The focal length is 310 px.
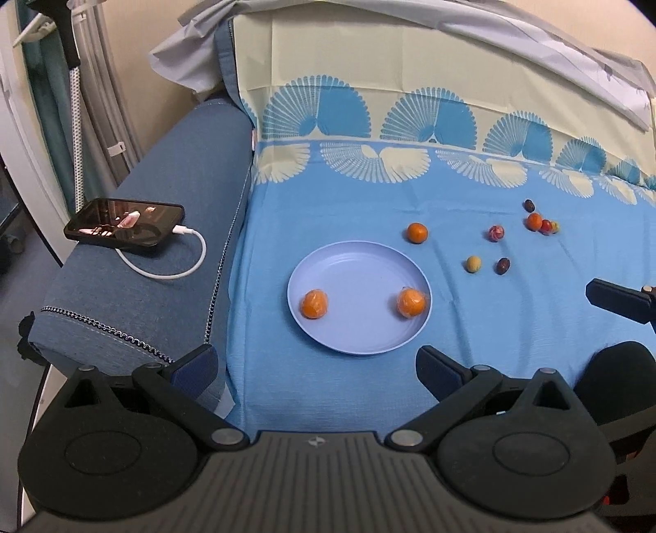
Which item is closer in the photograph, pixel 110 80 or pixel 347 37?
pixel 347 37

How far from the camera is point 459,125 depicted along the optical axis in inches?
27.03

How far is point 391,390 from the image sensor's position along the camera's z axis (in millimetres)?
341

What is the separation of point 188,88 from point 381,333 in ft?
2.403

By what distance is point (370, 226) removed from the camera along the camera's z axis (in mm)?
551

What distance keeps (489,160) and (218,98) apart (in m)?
0.753

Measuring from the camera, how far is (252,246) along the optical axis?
0.503 metres

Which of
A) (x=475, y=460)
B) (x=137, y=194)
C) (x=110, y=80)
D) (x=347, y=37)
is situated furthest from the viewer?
(x=110, y=80)

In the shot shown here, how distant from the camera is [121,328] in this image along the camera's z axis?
0.237m

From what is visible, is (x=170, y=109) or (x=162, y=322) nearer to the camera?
(x=162, y=322)

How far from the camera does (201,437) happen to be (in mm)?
58

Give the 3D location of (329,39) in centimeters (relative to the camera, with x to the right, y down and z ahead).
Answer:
(2.3, -55.1, 56.2)

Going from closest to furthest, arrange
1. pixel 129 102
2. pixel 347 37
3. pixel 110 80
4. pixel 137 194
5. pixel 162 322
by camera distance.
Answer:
pixel 162 322, pixel 137 194, pixel 347 37, pixel 110 80, pixel 129 102

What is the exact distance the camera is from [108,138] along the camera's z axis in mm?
661

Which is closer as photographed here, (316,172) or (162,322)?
(162,322)

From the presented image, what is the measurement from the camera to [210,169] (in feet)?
1.496

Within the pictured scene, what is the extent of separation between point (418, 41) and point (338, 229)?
0.530 m

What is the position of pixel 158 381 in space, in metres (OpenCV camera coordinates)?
(-0.050, 0.034, 0.081)

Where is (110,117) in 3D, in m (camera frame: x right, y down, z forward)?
(-0.663, -0.495, 0.701)

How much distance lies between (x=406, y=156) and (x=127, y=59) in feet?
3.144

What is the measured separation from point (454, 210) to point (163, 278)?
54.1 cm

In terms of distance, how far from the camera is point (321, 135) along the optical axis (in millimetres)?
702

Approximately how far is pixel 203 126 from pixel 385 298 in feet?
1.617
